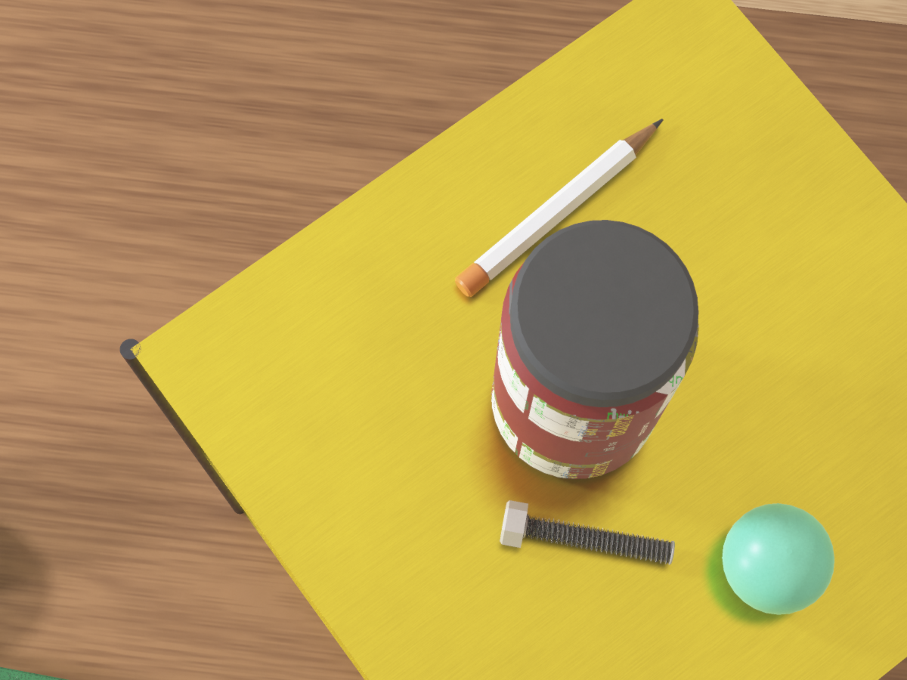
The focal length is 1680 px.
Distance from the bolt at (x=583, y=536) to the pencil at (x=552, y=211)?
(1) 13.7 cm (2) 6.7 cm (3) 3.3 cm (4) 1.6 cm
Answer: 1
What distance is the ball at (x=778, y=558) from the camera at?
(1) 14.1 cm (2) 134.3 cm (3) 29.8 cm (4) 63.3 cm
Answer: 4
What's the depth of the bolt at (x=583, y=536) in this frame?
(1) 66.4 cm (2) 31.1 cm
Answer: 1
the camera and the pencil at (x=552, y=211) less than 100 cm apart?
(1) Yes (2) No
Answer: 1
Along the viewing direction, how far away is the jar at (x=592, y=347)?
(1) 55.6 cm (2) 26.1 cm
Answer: 1
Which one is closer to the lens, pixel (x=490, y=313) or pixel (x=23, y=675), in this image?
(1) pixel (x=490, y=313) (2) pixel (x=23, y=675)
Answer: 1
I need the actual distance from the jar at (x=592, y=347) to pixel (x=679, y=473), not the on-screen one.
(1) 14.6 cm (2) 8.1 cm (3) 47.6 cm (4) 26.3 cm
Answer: 1
